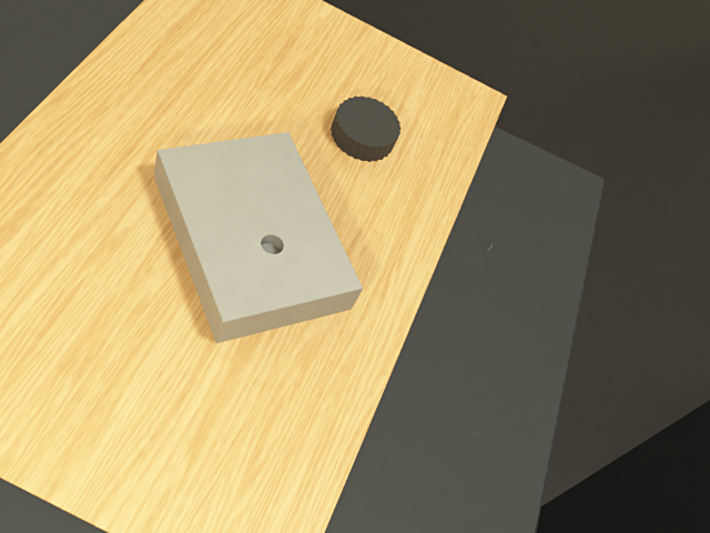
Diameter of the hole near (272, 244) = 0.015 m
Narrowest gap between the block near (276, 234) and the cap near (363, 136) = 0.049 m
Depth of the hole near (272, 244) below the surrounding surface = 0.010 m
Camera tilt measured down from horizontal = 53 deg
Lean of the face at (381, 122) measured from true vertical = 90 deg
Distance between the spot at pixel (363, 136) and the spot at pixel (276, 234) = 0.132 m
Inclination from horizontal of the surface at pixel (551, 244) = 0 deg
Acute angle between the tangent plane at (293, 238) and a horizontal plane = 0 deg
